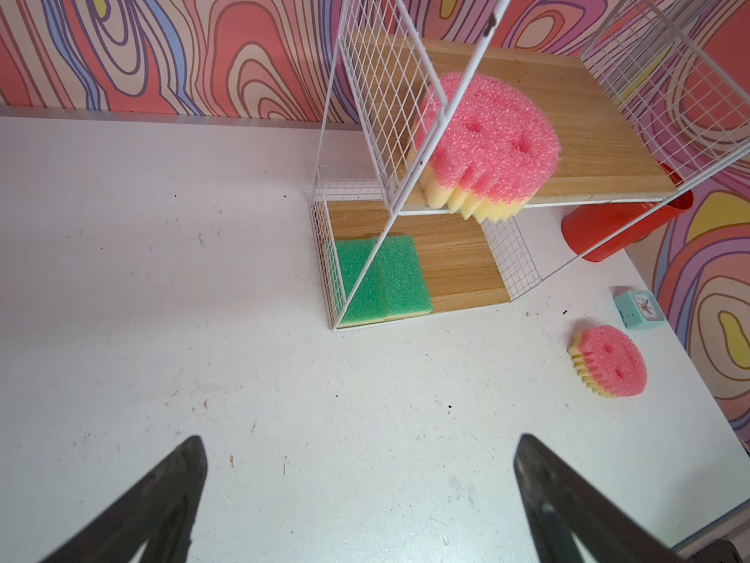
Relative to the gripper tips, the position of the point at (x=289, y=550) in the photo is lower.
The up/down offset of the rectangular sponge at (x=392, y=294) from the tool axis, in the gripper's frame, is 13 centimetres down.
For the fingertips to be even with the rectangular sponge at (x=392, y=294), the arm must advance 31 centimetres.
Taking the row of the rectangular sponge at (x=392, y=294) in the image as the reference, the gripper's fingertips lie below it.
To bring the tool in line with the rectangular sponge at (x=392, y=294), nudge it right.
